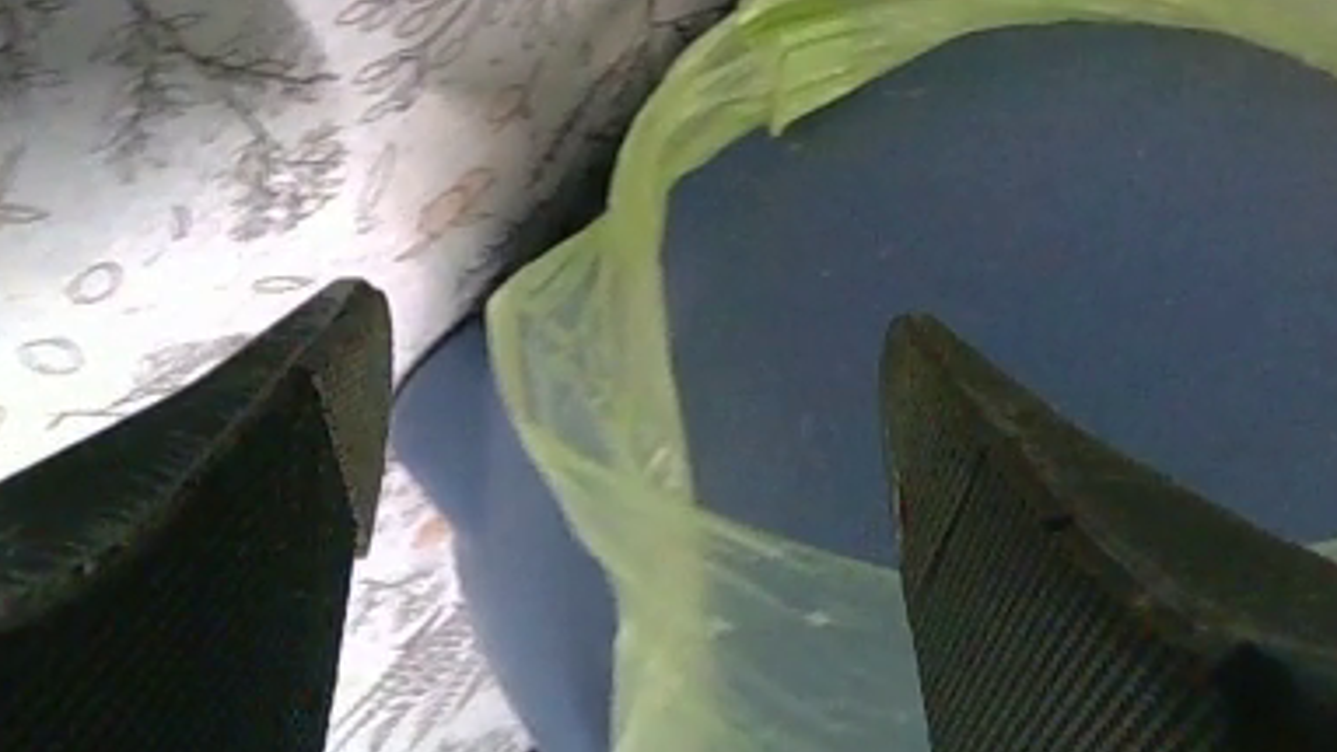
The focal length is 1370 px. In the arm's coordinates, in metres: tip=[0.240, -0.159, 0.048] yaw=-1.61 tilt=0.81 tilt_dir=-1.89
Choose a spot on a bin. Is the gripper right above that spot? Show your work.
Bin: pixel (1174, 274)
Spot straight below the gripper: (364, 65)
Gap right in the image ≈ 0.064 m
Gap up in the image ≈ -0.026 m
Image right, in the arm's axes = (cos(yaw), sin(yaw)) = (cos(-1.61), sin(-1.61)) = (-0.039, -0.999)
Image up, in the arm's axes = (-sin(yaw), cos(yaw)) = (0.999, -0.039)
Move = gap right × image right + gap up × image up = 0.064 × (-0.039, -0.999) + (-0.026) × (0.999, -0.039) = (-0.028, -0.063) m
Goal = tip + move = (0.240, -0.159) + (-0.028, -0.063) = (0.212, -0.222) m
Length of the move = √((-0.028)² + (-0.063)²) = 0.069 m
Lined up (within 0.02 m)? 0.069 ≥ 0.02, so no
